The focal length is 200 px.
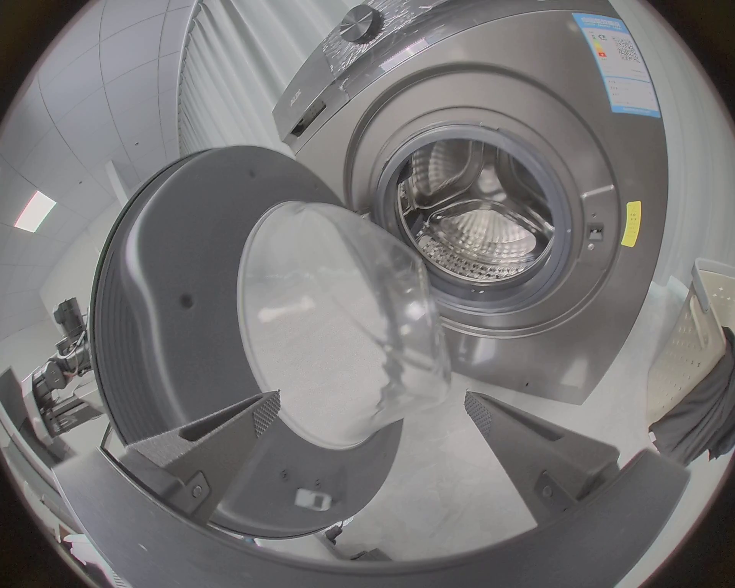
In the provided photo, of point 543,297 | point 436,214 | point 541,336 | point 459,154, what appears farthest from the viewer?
point 436,214

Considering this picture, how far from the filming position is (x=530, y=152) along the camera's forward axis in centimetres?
15.1

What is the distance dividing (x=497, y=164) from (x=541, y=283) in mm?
328

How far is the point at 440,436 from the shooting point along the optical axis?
449 mm

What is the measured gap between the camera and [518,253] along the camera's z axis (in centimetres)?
44.9

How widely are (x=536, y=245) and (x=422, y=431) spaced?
1.954 feet

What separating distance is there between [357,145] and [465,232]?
40.5cm

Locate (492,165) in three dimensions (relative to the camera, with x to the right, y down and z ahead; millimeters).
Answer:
(301, -311, 384)

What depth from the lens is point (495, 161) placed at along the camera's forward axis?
14.60 inches

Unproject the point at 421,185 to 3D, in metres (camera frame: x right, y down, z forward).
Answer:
(0.169, -0.341, 0.568)

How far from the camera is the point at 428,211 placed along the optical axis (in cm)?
60.2

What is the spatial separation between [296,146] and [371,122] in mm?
200

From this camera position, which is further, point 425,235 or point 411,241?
point 425,235

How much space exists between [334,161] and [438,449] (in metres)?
0.705

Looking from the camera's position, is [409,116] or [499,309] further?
[499,309]

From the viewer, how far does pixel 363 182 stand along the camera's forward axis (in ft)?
1.097

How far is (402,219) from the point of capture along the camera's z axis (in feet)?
1.371

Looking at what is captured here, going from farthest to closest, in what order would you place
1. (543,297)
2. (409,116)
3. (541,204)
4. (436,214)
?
(436,214)
(541,204)
(543,297)
(409,116)

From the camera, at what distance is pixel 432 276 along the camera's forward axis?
1.430 ft

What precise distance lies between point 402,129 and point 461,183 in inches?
13.07

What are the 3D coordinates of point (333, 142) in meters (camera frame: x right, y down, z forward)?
(-0.061, -0.266, 0.297)

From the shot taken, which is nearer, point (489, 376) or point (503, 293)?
point (503, 293)

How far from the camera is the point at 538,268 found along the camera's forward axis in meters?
0.267
